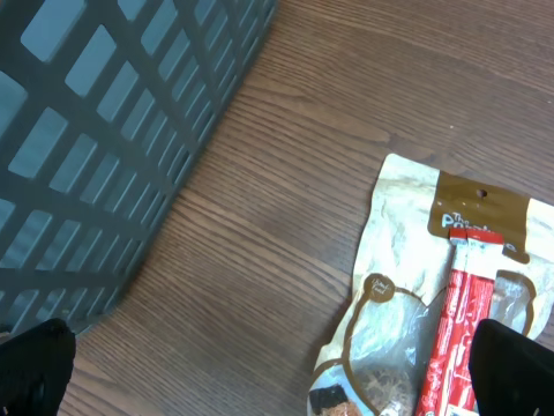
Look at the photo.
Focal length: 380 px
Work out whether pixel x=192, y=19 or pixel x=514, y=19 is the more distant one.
Pixel x=514, y=19.

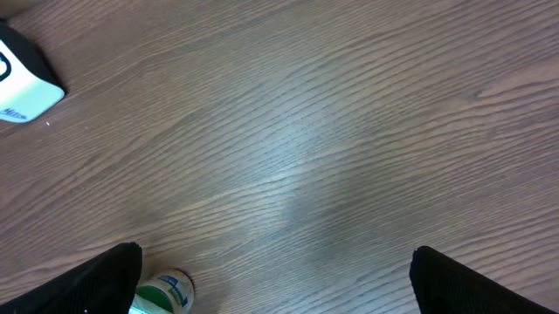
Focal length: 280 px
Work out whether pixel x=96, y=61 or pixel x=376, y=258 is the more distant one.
Pixel x=96, y=61.

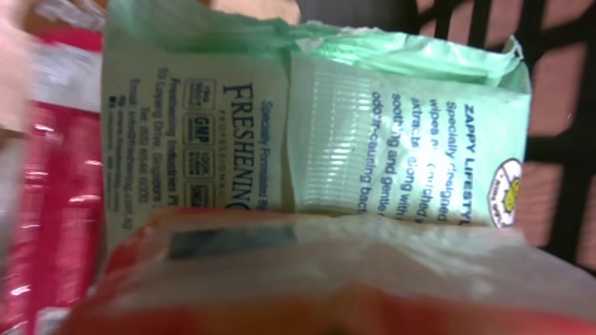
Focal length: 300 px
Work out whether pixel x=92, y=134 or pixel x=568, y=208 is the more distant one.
Pixel x=92, y=134.

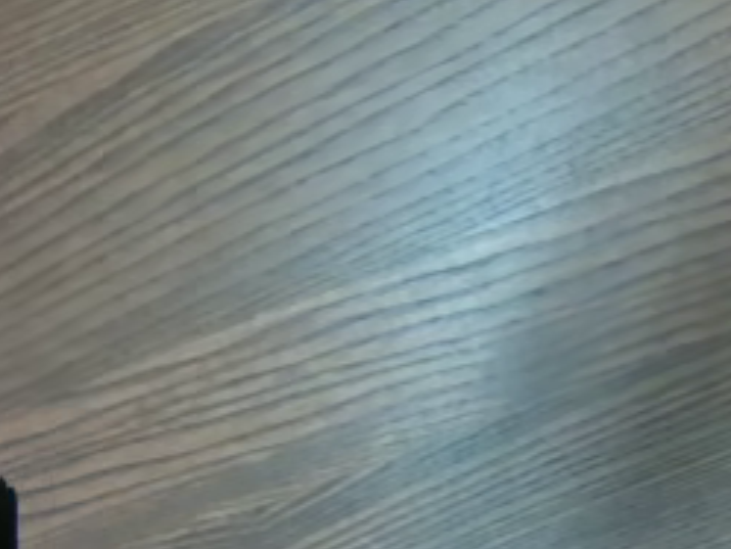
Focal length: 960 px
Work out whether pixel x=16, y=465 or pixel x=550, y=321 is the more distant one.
Pixel x=16, y=465.

